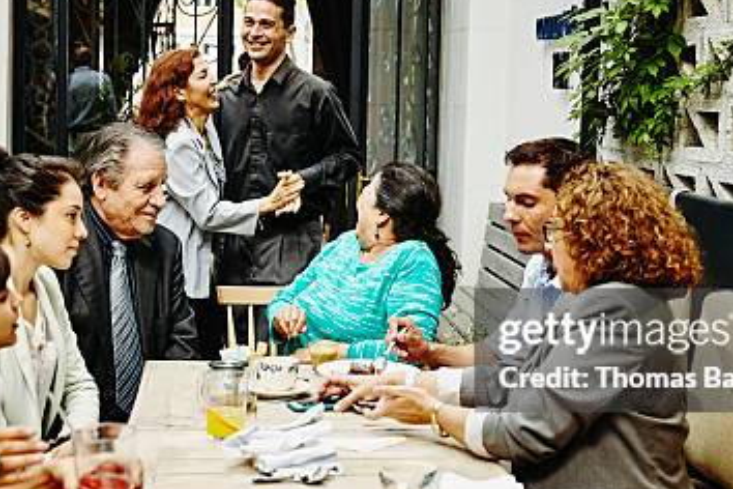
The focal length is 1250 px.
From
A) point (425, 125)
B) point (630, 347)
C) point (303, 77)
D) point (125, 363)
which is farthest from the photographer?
point (425, 125)

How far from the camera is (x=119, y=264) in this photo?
11.1 feet

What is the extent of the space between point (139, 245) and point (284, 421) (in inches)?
39.7

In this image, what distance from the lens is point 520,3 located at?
6530 millimetres

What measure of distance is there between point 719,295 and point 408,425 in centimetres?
95

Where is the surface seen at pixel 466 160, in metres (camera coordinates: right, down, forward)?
(0.56, -0.47, 6.98)

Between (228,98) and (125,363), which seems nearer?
(125,363)

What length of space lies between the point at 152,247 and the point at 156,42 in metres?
2.48

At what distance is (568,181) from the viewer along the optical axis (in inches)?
99.3

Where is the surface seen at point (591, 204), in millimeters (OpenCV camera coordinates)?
(430, -77, 2401)

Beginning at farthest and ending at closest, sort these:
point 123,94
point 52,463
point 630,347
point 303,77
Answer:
point 123,94 > point 303,77 > point 630,347 > point 52,463

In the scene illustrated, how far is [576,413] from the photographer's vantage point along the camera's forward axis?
2.32 m

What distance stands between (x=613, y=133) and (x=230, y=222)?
1.31 metres

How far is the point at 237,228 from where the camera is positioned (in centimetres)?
429

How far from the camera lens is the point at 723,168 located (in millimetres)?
3403

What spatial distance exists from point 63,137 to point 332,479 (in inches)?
151

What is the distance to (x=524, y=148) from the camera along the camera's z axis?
10.7 ft

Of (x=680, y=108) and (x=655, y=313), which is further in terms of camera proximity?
(x=680, y=108)

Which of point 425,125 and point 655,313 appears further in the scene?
point 425,125

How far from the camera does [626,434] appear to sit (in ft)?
7.66

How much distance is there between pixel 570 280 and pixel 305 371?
851mm

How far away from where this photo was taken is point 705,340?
120 inches

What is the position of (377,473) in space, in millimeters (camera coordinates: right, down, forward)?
(21, 414, 2280)
